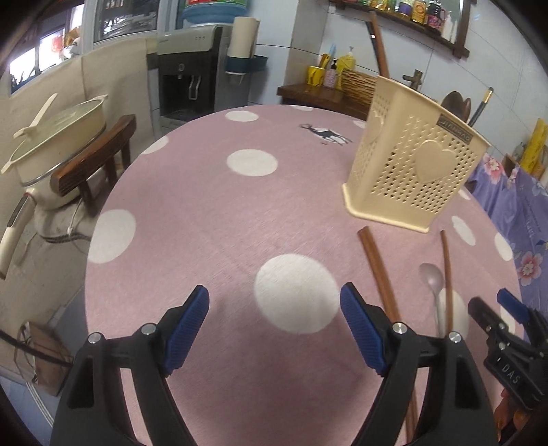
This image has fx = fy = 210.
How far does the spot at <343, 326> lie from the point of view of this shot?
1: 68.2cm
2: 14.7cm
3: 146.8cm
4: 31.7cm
2

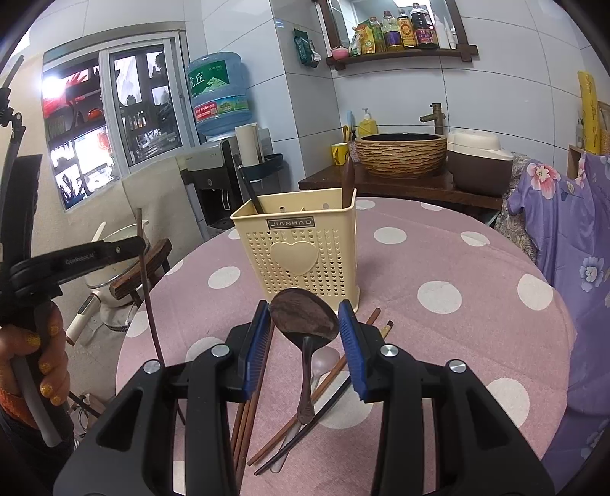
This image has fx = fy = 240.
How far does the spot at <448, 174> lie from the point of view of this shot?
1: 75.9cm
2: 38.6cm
1

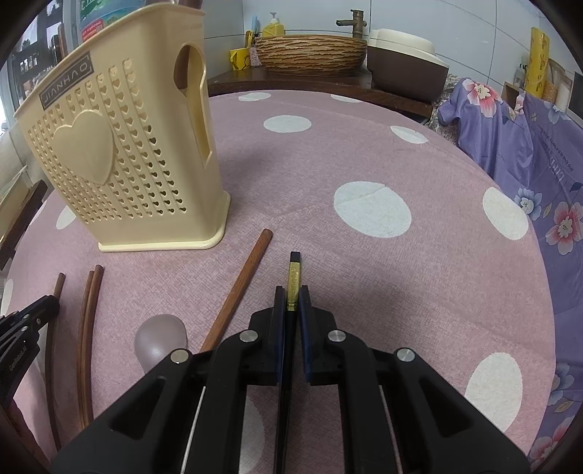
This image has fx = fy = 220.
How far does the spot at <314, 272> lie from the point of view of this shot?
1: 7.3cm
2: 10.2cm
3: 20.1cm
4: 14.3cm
4

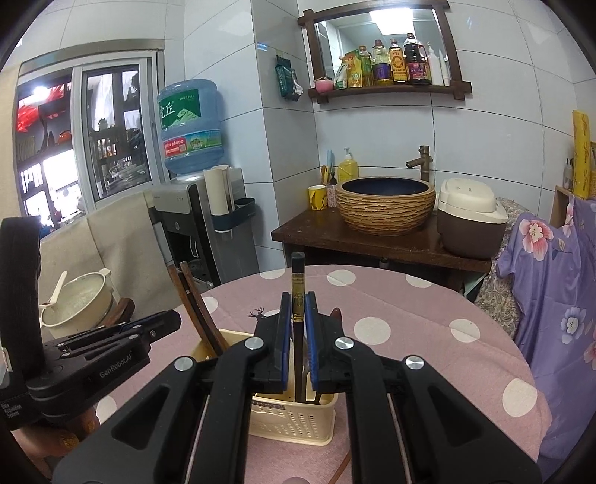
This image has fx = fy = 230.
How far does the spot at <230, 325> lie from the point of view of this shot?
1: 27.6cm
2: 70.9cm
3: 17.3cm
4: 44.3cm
4

